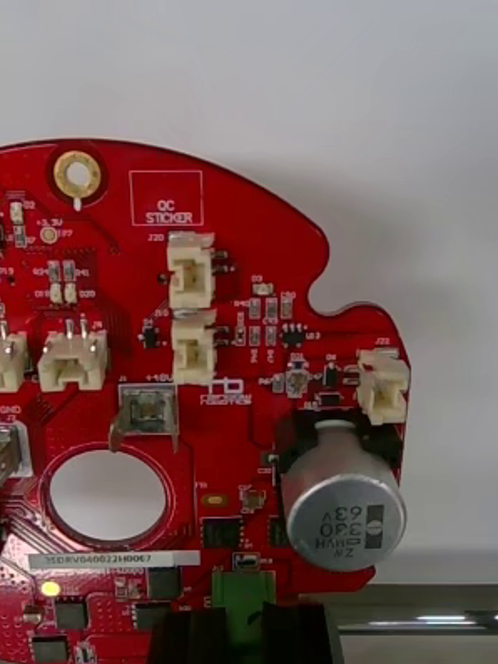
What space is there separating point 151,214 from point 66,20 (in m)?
0.042

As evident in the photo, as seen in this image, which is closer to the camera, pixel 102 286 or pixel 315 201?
pixel 102 286

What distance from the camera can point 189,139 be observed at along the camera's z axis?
0.120 meters

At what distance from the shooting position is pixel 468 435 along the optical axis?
144 millimetres

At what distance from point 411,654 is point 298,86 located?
0.418 feet

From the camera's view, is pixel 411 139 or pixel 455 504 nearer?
pixel 411 139

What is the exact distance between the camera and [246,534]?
119 mm

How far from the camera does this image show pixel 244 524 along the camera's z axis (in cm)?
11.8

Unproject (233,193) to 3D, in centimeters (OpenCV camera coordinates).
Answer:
(-0.2, -2.1, 9.8)

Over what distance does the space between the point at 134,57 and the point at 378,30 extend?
1.68 inches

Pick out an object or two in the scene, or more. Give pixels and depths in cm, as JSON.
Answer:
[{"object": "round red circuit board", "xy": [112, 352], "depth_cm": 10.5}]

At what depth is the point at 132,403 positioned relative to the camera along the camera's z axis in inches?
4.24

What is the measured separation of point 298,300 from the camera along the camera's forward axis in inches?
4.13

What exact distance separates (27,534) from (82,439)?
0.072ft

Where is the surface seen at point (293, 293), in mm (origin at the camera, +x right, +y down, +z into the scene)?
(7, -6, 104)

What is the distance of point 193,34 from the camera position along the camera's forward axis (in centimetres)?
11.2

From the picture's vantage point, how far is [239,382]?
0.109 metres
